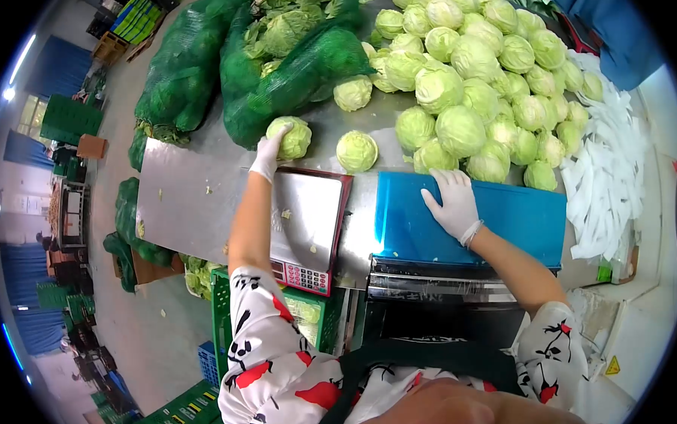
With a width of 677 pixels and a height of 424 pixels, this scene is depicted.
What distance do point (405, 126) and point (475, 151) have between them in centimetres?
18.3

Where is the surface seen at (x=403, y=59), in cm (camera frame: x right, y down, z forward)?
(14.8, -34.7, 43.0)

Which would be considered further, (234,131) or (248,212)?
(234,131)

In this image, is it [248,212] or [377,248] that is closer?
[248,212]

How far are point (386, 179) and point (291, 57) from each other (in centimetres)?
37.0

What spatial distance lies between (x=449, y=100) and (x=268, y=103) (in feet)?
1.353

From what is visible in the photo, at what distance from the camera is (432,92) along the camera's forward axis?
39.1cm

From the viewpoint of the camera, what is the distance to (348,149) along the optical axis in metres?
0.543

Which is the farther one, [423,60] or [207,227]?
[207,227]

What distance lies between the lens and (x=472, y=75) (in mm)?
403

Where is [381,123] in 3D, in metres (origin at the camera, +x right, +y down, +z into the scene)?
(0.125, -0.259, 0.639)

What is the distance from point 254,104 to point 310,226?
0.333 meters

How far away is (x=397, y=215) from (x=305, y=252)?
23.4cm

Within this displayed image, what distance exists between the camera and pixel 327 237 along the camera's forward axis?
1.758ft

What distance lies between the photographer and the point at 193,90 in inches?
25.73

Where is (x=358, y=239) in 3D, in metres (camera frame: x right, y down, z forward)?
(0.054, 0.074, 0.632)

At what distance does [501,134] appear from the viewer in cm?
42.7

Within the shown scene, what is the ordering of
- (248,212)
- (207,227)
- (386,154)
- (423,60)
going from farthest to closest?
(207,227)
(386,154)
(423,60)
(248,212)

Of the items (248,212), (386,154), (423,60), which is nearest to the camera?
(248,212)

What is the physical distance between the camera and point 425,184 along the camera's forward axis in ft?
1.443

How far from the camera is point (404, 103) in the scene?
63.0 centimetres

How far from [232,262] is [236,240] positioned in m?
0.039

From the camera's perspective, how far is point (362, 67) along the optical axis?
0.490 metres
